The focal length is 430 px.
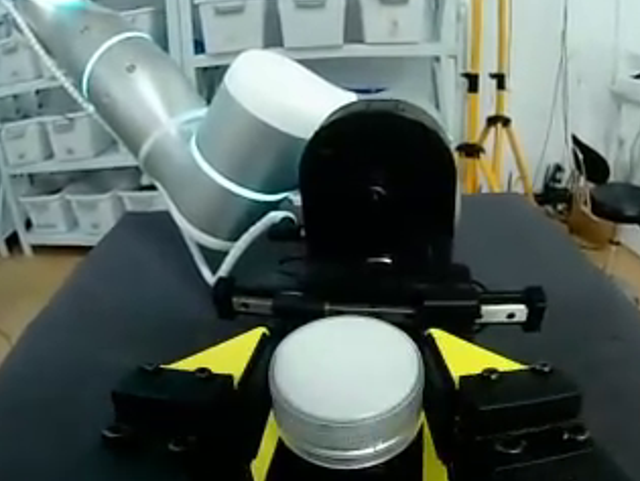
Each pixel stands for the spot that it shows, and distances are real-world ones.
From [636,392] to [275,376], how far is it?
34.6 cm

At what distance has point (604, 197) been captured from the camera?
4.400 feet

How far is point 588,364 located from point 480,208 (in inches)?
13.82

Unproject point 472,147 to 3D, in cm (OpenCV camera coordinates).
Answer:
(61.7, -37.1, 162.5)

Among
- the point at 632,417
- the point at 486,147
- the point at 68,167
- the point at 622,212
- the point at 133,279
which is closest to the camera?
the point at 632,417

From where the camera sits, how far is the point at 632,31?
1846mm

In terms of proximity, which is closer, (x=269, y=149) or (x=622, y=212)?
(x=269, y=149)

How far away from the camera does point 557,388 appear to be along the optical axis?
74mm

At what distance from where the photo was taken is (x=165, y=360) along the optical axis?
37.8 centimetres

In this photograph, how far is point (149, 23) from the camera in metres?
1.480

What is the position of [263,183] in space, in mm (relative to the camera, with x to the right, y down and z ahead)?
(-45, -44, 330)

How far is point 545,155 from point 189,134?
95.11 inches

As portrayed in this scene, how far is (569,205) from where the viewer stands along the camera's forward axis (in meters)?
2.119

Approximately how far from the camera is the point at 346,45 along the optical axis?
1.549 m

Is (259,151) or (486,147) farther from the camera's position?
(486,147)

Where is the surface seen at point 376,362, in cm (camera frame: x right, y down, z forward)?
(1.3, 3.0, 10.1)

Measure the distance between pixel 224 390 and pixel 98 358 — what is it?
1.204 ft

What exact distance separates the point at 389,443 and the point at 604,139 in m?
2.808

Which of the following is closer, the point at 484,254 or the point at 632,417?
the point at 632,417

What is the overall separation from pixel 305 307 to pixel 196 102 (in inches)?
11.35

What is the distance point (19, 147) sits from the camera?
1698 mm

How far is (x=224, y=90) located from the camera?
30.9 centimetres

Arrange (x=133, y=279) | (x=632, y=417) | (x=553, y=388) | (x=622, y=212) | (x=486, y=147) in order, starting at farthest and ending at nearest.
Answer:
(x=486, y=147)
(x=622, y=212)
(x=133, y=279)
(x=632, y=417)
(x=553, y=388)
